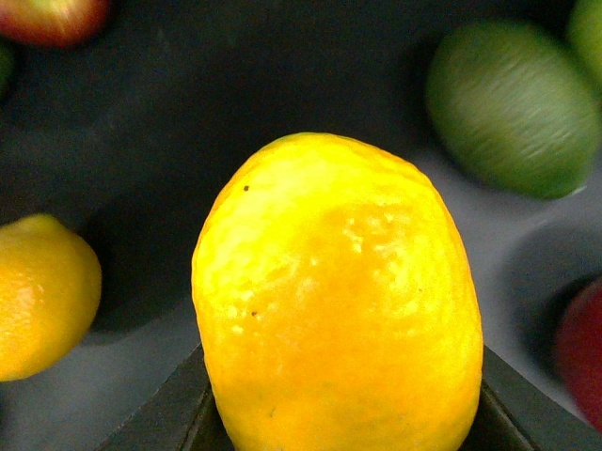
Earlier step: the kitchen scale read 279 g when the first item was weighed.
**what is distance between point (242, 334) and the lemon at (340, 291)
(in mm) No need to be exact.**
They're about 18 mm apart.

**Answer this for the image: the green fruit at (513, 107) closer to the camera than the lemon at (340, 291)? Return a boolean.**
False

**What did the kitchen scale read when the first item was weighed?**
The kitchen scale read 279 g.

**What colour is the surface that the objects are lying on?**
Dark grey to black

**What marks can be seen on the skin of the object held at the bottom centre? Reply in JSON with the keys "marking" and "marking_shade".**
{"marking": "small scattered specks", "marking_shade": "dark"}

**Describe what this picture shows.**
A close-up view from above a gripper shows a bright, rounded fruit-like object at its jaws, with several other colourful fruit-like objects lying around it on a dark surface.

